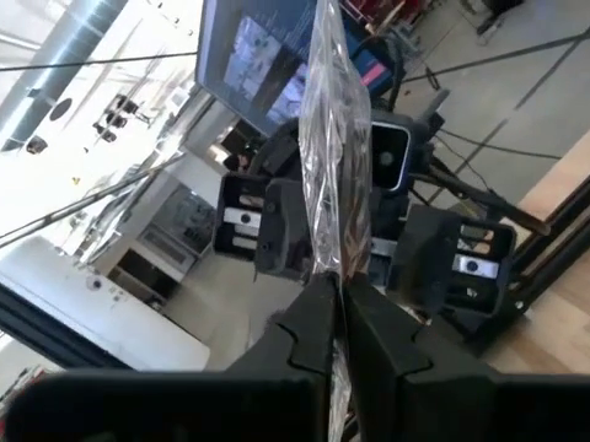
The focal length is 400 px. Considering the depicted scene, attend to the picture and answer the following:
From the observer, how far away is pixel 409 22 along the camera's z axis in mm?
5079

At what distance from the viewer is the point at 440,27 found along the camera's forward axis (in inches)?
194.64

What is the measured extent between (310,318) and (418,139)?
0.204m

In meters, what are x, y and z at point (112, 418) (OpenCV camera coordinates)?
(-0.017, 0.018, 0.037)

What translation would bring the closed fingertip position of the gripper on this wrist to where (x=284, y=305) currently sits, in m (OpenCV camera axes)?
(-0.038, 0.193, 0.894)

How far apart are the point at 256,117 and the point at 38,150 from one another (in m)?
3.196

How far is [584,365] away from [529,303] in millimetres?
110

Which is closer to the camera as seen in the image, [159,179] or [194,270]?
[159,179]

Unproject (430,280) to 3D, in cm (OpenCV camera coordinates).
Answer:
(7.8, 3.4, 22.8)

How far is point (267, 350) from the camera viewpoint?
0.212 feet

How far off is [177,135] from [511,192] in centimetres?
342.2

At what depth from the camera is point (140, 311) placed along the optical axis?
3817 millimetres

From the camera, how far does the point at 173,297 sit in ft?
15.379

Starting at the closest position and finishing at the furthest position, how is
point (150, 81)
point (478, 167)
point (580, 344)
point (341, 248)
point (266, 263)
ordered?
point (341, 248), point (266, 263), point (580, 344), point (478, 167), point (150, 81)

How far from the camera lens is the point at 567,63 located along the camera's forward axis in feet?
8.160

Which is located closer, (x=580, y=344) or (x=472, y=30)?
(x=580, y=344)

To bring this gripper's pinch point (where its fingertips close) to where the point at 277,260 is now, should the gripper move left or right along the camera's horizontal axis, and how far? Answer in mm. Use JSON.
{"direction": "left", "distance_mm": 23}

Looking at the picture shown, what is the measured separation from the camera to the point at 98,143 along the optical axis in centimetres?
402.1

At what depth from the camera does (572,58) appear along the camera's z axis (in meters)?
2.479

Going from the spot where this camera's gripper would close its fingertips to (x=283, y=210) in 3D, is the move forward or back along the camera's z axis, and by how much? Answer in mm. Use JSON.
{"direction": "forward", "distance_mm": 131}

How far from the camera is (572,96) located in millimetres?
2214

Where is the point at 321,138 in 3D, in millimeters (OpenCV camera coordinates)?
(8, -24, 116)

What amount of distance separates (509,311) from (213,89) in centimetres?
104.9

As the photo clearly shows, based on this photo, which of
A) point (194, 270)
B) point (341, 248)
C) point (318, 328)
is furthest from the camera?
point (194, 270)

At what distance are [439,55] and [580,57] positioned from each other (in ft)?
8.576

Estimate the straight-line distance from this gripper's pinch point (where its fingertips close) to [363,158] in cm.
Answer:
3.8

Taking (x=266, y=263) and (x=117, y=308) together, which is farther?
(x=117, y=308)
